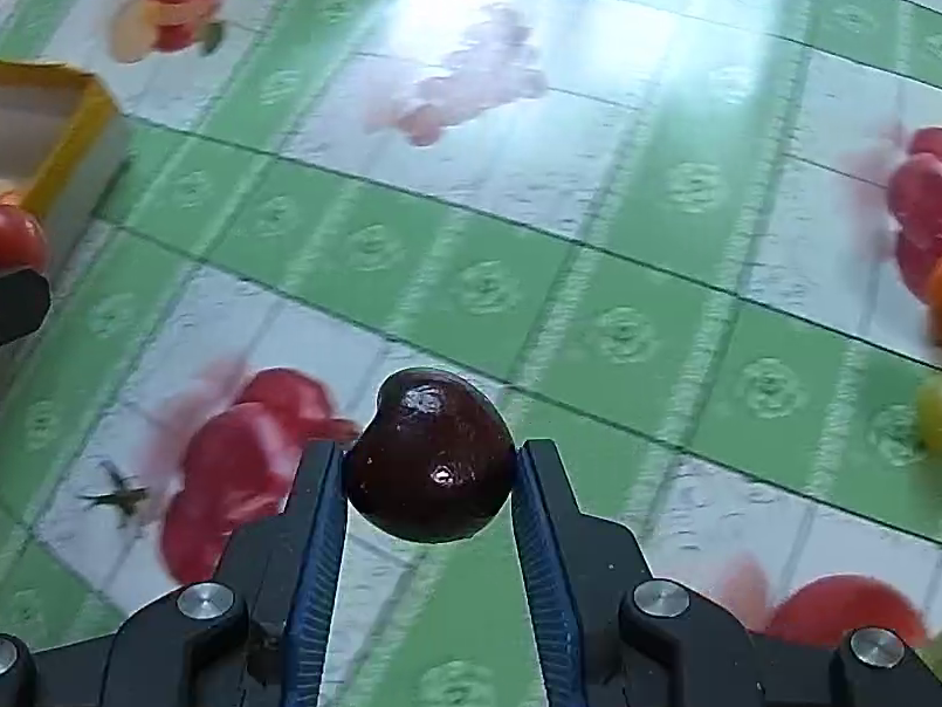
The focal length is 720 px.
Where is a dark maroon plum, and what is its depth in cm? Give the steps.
Pixel: (432, 471)
Opposite edges: (396, 536), (472, 385)
Apparent span = √((472 - 396)² + (536 - 385)²) = 169 px
Physical span ≈ 2.8 cm
Depth = focal length × physical span / apparent span = 720 × 2.8 / 169 = 11.9 cm
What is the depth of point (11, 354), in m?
0.296
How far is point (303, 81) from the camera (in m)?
0.339
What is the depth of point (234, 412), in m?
0.256
